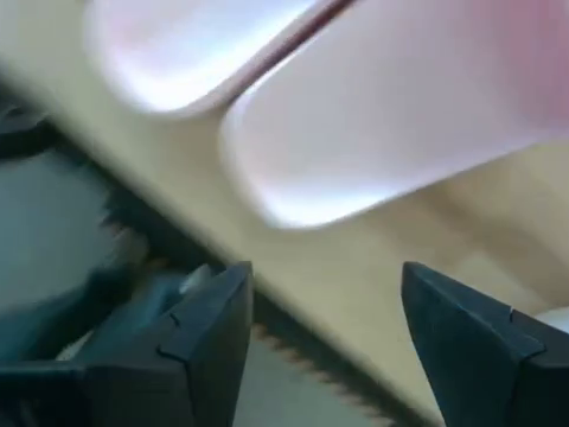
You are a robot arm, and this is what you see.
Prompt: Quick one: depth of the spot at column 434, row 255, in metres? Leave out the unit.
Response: 0.209

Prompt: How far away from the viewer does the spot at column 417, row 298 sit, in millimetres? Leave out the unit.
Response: 93

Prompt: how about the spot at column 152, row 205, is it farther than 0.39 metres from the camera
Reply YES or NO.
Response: NO.

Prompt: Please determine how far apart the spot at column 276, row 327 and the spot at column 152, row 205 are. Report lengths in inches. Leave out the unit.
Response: 4.3

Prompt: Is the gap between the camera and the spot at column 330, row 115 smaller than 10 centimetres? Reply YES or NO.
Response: NO.

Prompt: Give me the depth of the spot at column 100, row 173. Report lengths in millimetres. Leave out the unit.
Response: 243

